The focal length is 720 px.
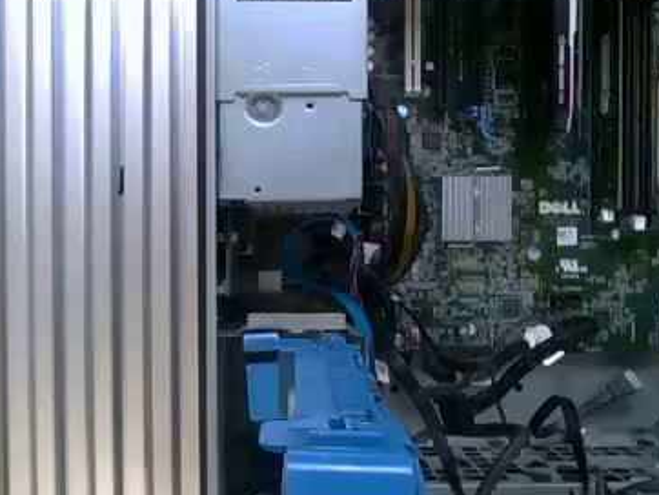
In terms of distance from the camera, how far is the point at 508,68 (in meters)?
0.47

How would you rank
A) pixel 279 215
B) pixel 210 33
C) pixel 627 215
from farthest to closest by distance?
pixel 627 215
pixel 279 215
pixel 210 33

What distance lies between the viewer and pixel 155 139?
47.4 centimetres

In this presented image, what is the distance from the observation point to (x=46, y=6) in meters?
0.47

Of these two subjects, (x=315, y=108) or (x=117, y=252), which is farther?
(x=117, y=252)

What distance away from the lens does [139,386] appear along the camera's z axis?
18.44 inches

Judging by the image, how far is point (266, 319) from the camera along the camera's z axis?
32.8cm

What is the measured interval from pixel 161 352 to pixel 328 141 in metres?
0.22

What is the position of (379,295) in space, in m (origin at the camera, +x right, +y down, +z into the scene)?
(0.027, 0.027, 0.397)

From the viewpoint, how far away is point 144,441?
0.47 meters

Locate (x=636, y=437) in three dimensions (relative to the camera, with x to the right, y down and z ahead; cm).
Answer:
(20.1, 12.5, 47.8)

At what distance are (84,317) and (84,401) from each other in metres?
0.06

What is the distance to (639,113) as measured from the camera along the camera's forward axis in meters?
0.47

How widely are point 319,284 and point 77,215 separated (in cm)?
18.8

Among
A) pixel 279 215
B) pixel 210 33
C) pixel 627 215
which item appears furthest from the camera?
pixel 627 215

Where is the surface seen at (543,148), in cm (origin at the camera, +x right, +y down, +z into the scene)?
(13.4, -6.2, 47.0)

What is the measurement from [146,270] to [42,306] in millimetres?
74

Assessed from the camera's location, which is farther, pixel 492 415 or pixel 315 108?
pixel 492 415

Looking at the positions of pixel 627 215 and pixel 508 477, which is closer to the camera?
pixel 508 477

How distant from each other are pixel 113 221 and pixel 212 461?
222mm

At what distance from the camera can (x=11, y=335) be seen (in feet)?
1.52

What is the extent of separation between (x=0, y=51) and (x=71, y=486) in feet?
0.97

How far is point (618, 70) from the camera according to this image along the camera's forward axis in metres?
0.46
